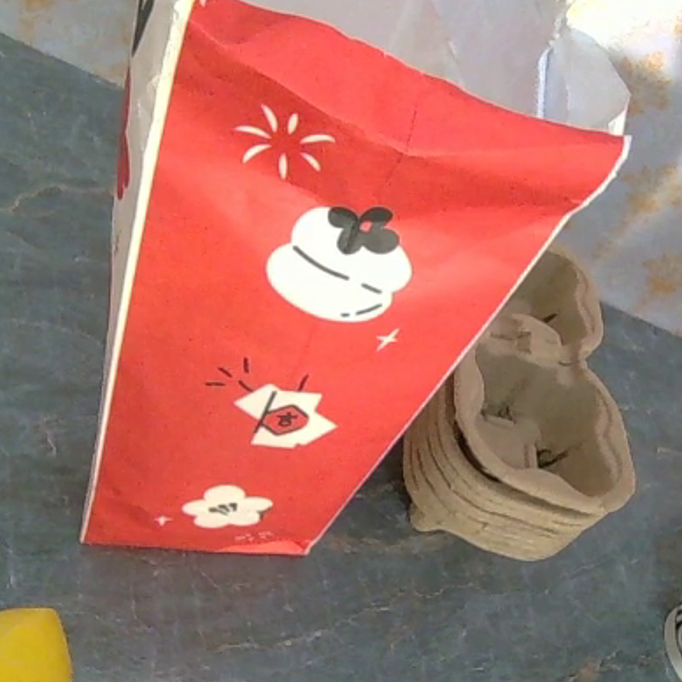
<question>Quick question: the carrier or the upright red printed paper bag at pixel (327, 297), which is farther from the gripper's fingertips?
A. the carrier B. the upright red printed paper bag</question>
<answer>A</answer>
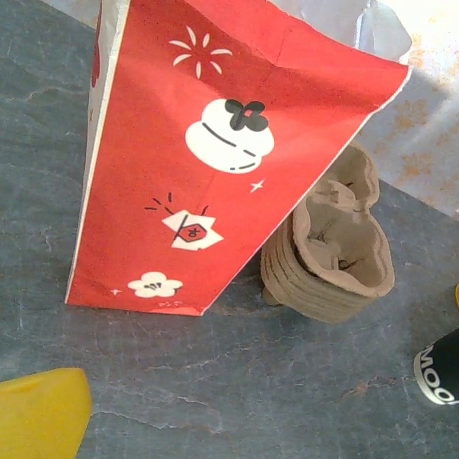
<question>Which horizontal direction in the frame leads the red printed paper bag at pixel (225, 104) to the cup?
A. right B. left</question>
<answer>A</answer>
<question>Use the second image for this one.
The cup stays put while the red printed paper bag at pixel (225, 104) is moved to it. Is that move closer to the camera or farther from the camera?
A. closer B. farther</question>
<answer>B</answer>
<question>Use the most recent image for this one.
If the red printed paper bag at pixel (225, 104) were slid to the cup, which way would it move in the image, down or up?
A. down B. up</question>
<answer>A</answer>
